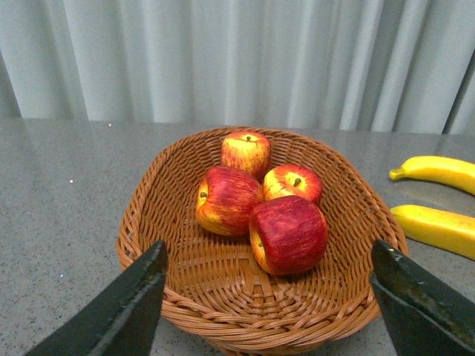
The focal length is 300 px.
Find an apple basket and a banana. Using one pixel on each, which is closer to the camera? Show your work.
Apple basket: pixel (248, 311), depth ≈ 23.9 cm
Banana: pixel (442, 229), depth ≈ 32.0 cm
Compare the depths: 23.9 < 32.0
Answer: apple basket
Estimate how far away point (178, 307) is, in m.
0.176
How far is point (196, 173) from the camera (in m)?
0.415
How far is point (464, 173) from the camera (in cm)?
43.2
